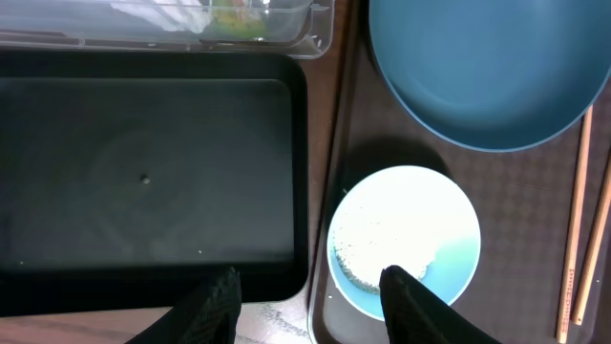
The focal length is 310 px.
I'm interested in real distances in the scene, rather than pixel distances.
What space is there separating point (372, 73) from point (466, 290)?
0.725ft

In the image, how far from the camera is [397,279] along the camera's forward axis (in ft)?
0.249

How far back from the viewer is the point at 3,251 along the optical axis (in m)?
0.252

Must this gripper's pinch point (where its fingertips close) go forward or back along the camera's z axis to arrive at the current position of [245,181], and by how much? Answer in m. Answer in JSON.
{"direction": "forward", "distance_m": 0.172}

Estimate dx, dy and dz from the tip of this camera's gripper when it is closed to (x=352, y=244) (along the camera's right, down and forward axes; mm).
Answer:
(40, 28, 173)

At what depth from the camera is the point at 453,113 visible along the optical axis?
0.917 feet

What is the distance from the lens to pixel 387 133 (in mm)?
278

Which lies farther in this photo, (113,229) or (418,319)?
(113,229)

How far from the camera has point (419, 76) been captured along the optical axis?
0.904 ft

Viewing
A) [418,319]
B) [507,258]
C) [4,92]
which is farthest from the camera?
[507,258]

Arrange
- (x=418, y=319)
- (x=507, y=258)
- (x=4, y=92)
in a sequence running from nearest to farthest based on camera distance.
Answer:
(x=418, y=319), (x=4, y=92), (x=507, y=258)

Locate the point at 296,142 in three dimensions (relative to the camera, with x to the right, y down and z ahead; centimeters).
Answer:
(-1.0, -2.6, 26.7)

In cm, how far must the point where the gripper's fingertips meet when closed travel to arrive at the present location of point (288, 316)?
20.8

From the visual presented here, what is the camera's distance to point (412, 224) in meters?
0.270

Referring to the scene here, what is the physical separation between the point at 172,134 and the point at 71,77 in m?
0.092

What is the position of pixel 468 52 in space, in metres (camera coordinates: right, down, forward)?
(0.146, -0.110, 0.279)

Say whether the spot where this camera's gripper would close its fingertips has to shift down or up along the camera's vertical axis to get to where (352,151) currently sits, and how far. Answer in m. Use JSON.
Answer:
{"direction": "up", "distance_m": 0.053}

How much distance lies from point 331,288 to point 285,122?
0.501 feet

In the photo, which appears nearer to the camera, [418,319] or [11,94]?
[418,319]

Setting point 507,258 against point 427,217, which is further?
point 507,258

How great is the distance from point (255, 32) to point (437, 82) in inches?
6.49

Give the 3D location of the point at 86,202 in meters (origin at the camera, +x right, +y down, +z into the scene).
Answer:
(-0.185, 0.024, 0.256)

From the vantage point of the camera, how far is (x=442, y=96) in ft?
0.914

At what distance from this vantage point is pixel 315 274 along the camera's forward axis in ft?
0.890

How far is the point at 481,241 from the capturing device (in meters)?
0.291

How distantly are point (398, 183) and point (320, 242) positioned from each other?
8.3cm

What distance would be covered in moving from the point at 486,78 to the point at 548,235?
6.42 inches
